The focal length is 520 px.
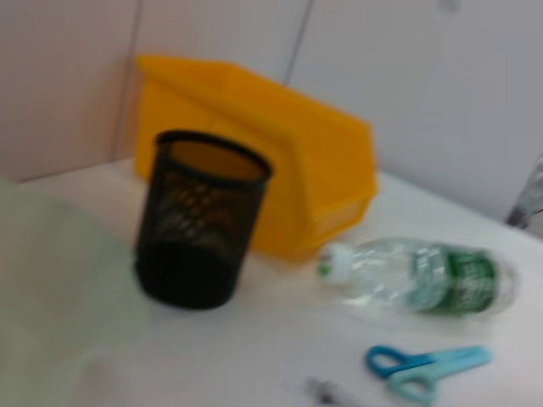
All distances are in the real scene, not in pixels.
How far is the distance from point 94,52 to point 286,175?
206 millimetres

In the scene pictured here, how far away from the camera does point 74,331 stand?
28.6 cm

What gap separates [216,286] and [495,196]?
592mm

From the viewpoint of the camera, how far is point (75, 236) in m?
0.326

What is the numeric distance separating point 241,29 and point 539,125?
446 millimetres

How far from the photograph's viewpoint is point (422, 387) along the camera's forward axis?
36.0 centimetres

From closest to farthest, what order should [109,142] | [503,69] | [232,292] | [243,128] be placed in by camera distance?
[232,292] → [243,128] → [109,142] → [503,69]

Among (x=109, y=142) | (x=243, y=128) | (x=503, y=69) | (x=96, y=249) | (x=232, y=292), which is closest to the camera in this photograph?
(x=96, y=249)

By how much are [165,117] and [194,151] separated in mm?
112

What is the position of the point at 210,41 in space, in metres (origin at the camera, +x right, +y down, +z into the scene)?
(-0.065, -0.197, 0.619)

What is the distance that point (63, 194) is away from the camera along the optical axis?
454 mm

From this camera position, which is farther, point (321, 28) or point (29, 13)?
point (321, 28)

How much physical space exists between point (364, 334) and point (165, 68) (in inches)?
11.28

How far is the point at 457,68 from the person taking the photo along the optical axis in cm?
77.3

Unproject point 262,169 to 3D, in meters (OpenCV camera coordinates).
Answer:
(-0.002, -0.026, 0.371)

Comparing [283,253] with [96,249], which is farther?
[283,253]

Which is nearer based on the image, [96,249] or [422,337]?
[96,249]

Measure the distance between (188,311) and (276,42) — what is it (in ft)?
1.755

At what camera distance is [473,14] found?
74.5cm

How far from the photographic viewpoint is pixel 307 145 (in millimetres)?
547

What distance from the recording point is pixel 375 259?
42.2cm

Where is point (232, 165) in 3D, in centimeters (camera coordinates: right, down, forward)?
(-2.5, -3.0, 38.6)

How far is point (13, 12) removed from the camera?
37.2cm
